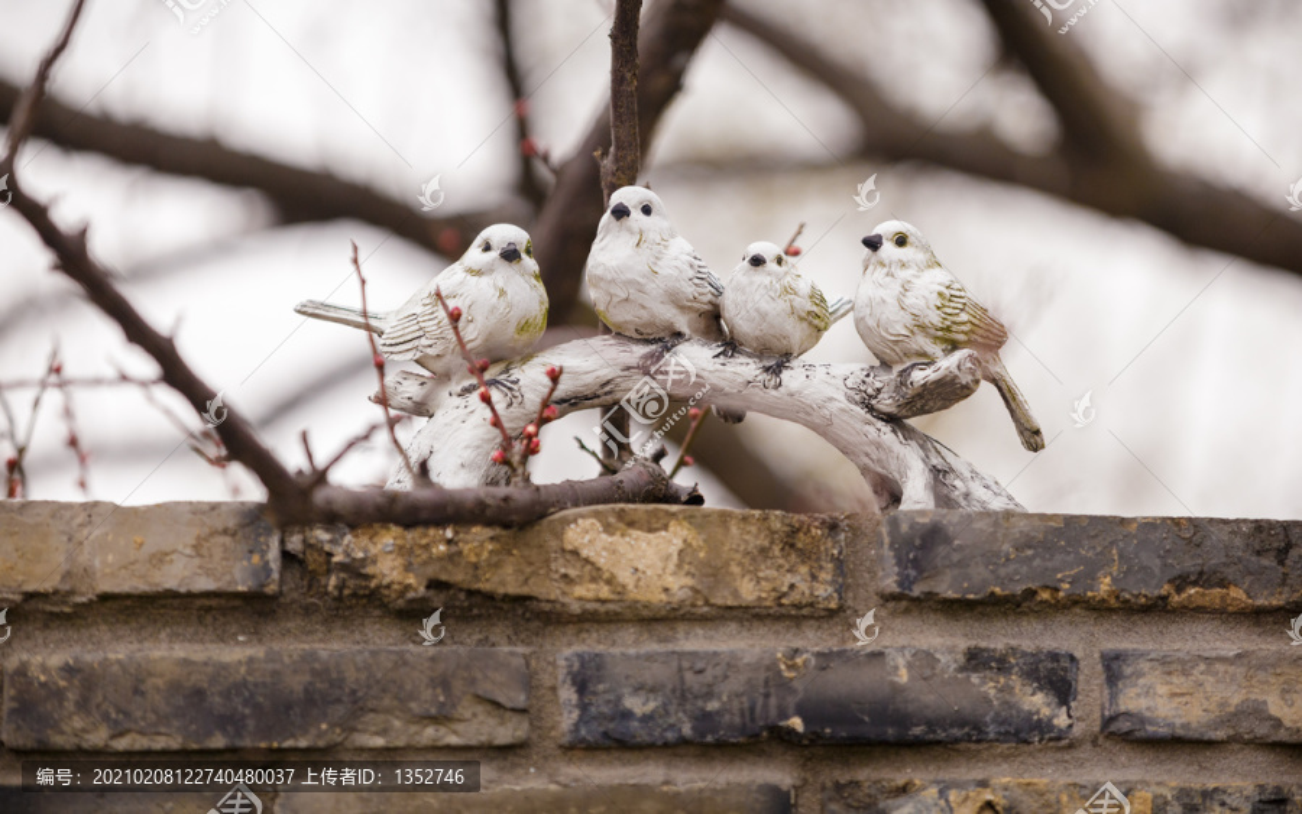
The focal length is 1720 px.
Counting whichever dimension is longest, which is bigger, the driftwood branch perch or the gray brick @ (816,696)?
driftwood branch perch
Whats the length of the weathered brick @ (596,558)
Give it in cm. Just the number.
23.4
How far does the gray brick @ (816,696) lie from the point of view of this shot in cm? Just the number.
73.1
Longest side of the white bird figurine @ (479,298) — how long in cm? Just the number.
11.6
